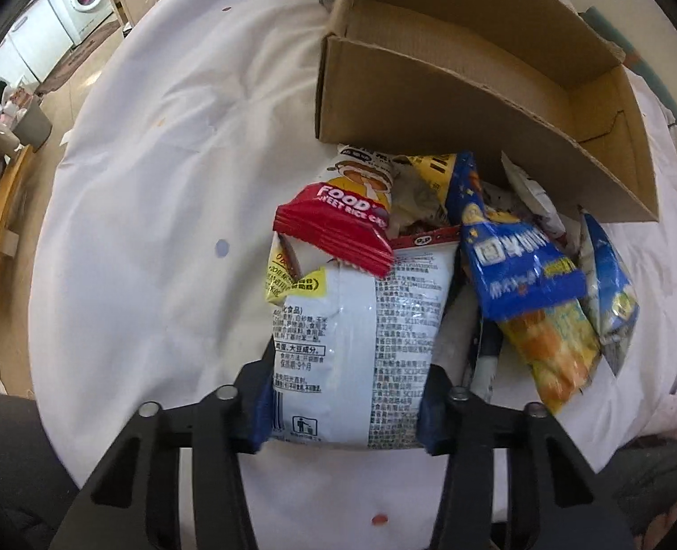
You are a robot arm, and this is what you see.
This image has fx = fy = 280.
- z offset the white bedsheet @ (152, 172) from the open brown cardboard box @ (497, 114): 5 centimetres.
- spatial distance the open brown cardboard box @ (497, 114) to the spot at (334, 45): 7 centimetres.
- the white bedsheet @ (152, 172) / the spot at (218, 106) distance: 7 centimetres.
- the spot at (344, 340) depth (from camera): 8 centimetres.
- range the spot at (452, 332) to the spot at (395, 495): 11 centimetres.
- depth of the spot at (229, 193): 14 centimetres.
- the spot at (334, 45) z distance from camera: 7 centimetres.
